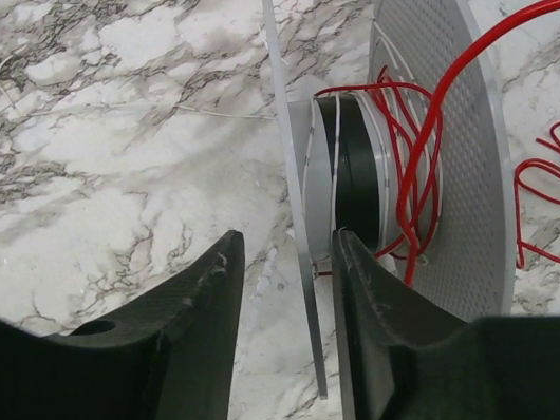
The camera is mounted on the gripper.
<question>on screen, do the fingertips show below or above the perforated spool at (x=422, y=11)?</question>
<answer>Below</answer>
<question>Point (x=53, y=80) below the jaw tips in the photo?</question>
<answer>No</answer>
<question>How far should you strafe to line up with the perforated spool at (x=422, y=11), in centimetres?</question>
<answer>5.4 centimetres to the right</answer>
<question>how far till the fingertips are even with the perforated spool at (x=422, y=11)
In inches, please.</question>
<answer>Around 3.7 inches</answer>
